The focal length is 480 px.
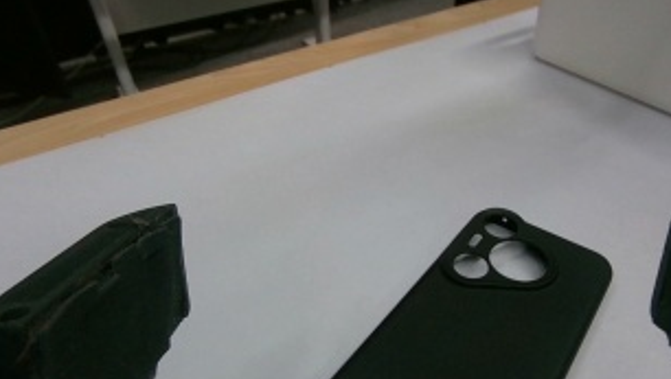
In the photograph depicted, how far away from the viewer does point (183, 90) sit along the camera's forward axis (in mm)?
464

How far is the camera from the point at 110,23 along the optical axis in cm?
154.0

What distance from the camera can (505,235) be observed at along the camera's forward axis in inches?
9.96

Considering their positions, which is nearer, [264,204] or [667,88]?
[264,204]

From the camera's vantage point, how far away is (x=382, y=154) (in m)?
0.331

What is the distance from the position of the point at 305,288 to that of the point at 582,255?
143 mm

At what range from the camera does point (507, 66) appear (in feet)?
1.418

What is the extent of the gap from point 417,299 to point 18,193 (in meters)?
0.260

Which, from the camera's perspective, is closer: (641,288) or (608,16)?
(641,288)

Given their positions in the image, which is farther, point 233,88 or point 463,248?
point 233,88

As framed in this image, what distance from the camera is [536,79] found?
41.0 cm

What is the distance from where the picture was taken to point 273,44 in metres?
2.114

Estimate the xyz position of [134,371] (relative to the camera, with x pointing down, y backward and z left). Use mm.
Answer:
(28, -75, 31)

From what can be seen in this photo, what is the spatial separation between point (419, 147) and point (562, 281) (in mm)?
145

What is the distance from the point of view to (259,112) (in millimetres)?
383

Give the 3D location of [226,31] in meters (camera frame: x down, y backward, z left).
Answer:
(-0.715, -2.236, 0.486)

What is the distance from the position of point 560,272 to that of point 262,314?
5.82 inches

